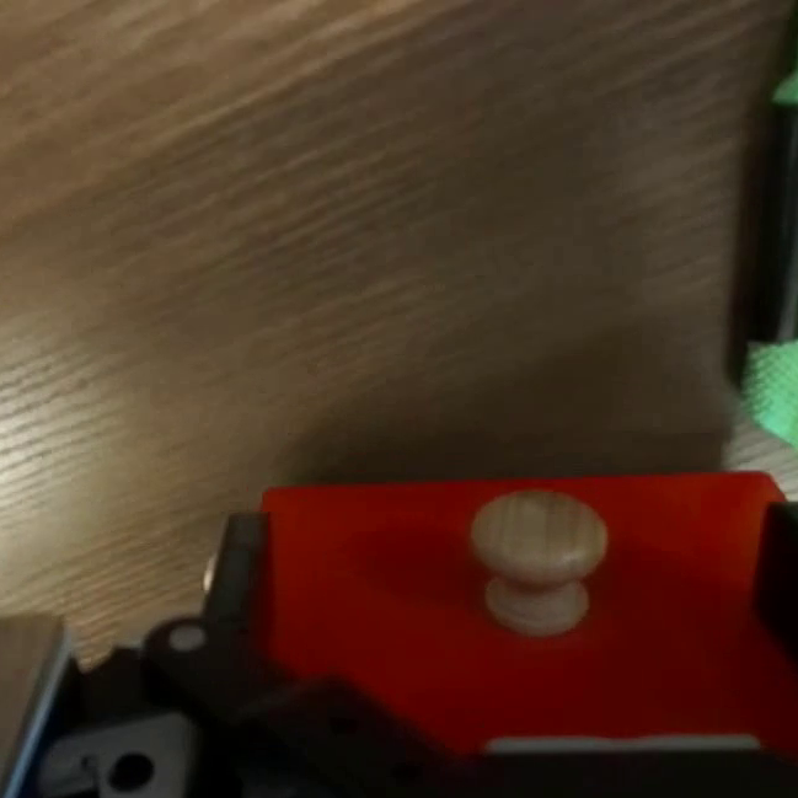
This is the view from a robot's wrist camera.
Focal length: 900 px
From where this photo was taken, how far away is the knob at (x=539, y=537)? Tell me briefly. The depth at the knob at (x=539, y=537) is 6.3 in.
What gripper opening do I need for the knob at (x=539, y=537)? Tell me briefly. The width of the knob at (x=539, y=537) is 0.8 in.
